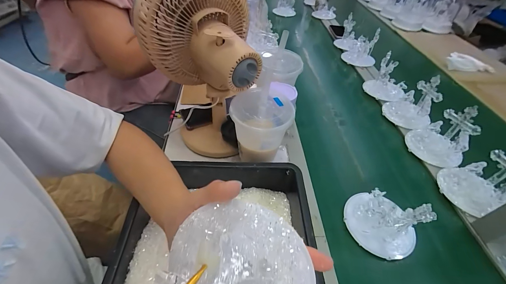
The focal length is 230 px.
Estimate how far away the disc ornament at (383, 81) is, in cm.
72.9
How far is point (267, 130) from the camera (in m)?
0.387
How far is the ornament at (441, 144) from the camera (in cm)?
55.4
